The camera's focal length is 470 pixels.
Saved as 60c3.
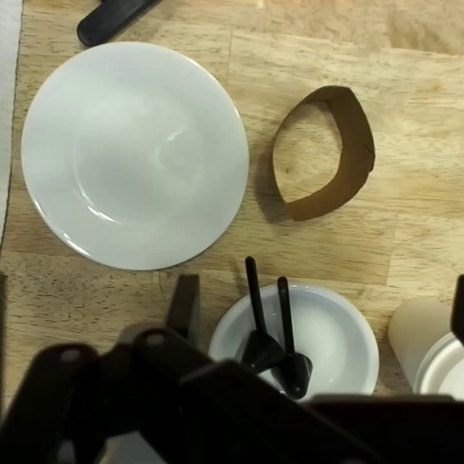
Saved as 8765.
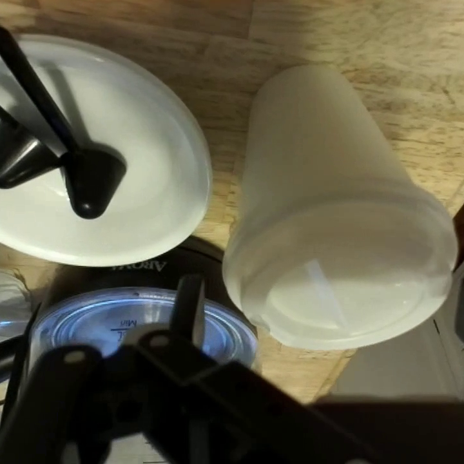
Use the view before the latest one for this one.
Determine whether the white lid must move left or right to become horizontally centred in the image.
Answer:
left
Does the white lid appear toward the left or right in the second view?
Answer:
right
